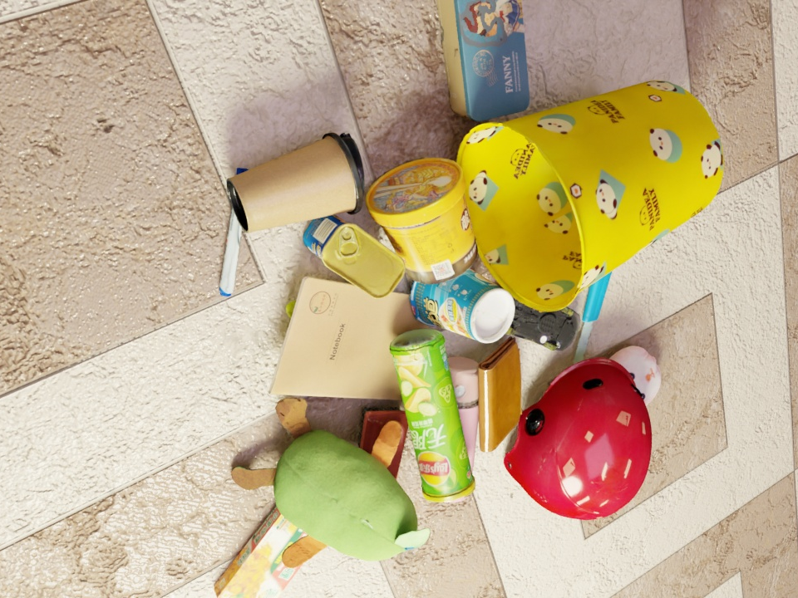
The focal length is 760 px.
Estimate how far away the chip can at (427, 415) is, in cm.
97.8
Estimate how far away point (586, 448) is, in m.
1.04
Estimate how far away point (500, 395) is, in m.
1.04
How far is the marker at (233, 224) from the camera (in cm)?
84.9
